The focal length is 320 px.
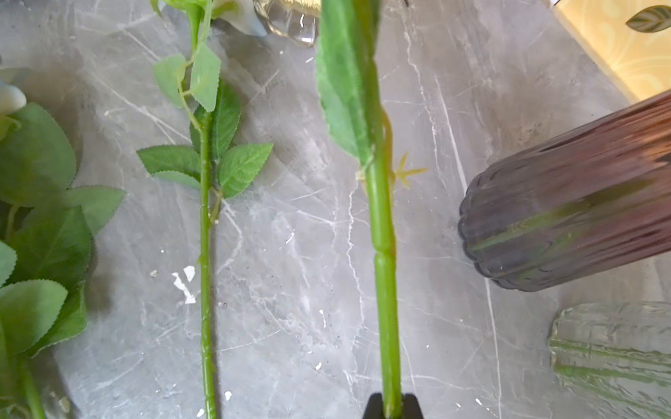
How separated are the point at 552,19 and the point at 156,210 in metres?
0.427

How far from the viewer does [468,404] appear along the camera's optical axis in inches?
9.22

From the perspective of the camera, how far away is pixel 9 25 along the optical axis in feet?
0.896

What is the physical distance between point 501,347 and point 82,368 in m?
0.292

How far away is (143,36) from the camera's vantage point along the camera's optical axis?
0.282 metres

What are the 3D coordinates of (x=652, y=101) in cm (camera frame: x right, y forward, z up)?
(14.0, 12.5, 4.5)

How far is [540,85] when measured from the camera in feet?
1.033

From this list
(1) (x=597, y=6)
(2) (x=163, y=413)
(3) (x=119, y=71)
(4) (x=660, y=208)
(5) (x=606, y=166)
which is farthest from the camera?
(1) (x=597, y=6)

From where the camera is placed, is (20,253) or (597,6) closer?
(20,253)

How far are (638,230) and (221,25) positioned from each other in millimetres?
317

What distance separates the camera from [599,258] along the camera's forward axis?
0.494 feet

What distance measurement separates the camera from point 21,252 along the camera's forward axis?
0.740 feet

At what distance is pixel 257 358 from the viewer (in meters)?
0.232

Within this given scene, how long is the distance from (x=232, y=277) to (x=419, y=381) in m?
0.156

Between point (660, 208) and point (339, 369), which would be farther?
point (339, 369)

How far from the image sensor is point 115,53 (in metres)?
0.276

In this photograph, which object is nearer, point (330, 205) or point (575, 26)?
point (330, 205)

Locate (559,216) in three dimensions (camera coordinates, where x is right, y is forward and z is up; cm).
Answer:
(12.5, 16.4, -0.3)

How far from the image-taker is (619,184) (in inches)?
5.13

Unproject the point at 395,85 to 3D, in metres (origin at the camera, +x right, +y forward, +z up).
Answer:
(0.056, 0.295, 0.105)

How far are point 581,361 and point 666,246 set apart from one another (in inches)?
5.40

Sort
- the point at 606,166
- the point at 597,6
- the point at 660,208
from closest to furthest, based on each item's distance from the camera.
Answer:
the point at 660,208, the point at 606,166, the point at 597,6

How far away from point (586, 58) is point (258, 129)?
360 millimetres
